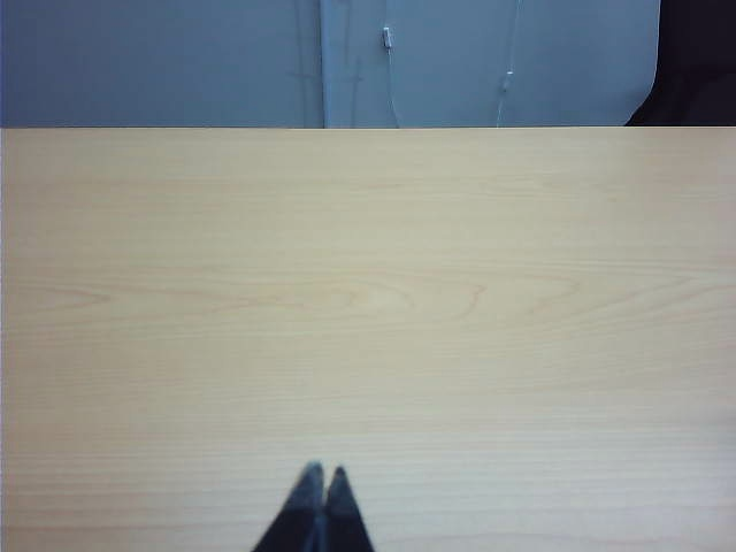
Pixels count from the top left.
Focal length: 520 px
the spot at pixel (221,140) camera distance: 651 millimeters
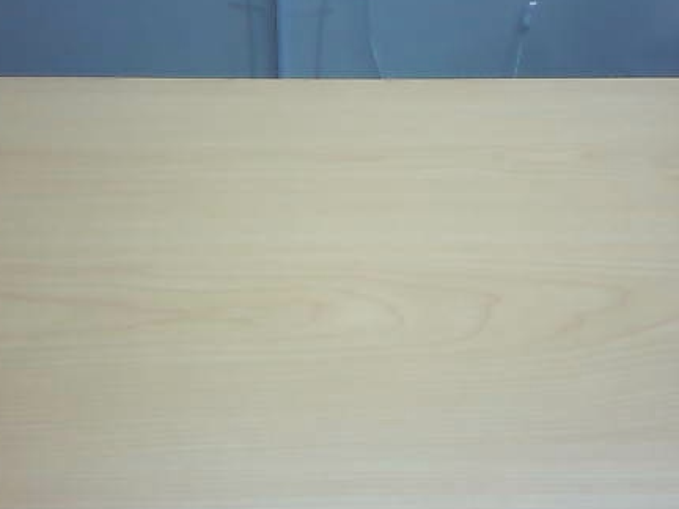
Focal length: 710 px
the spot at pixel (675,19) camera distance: 1915 millimeters
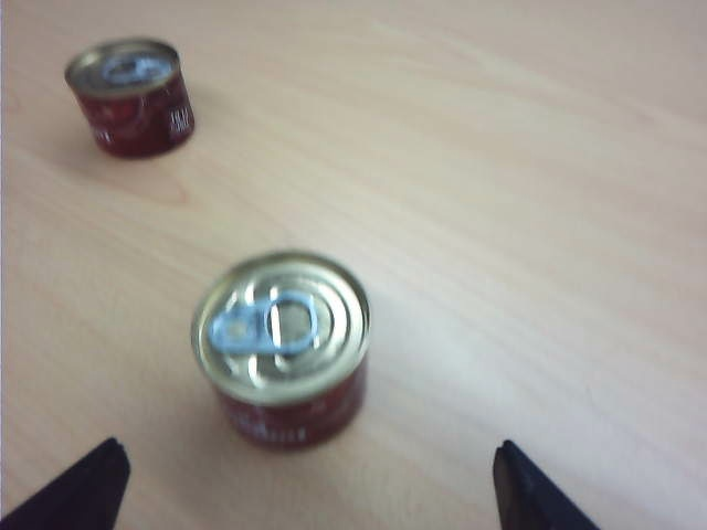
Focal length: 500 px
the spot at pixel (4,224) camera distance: 231 millimeters
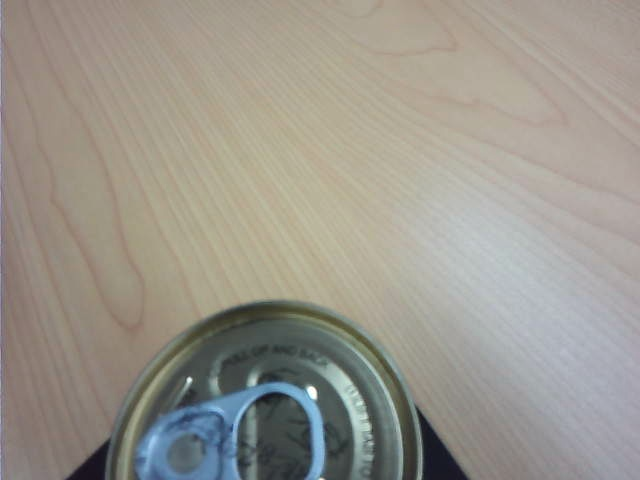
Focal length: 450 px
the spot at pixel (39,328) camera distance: 182 millimeters
